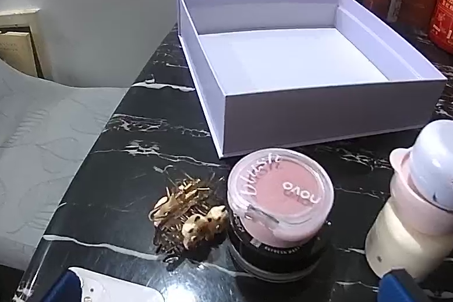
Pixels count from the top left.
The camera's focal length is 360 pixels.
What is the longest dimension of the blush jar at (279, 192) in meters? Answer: 0.080 m
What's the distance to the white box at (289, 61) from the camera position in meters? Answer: 0.398 m
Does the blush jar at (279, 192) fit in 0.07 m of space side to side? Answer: yes
